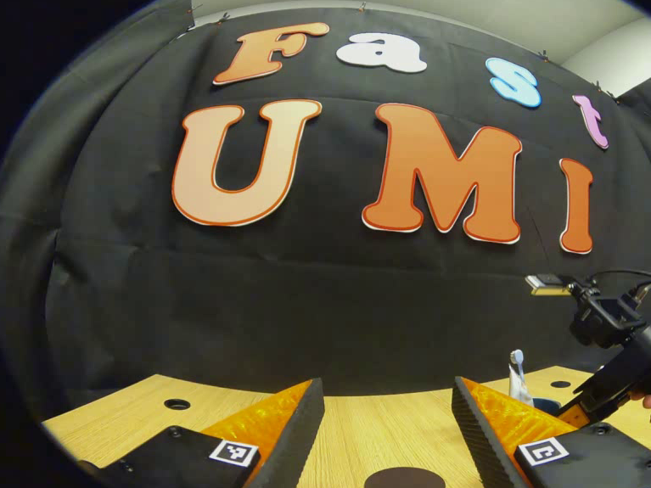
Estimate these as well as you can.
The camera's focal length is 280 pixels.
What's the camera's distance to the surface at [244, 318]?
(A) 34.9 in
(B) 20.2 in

B

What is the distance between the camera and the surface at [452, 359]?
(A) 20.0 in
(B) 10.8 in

A

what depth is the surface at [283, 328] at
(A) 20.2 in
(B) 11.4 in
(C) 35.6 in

A

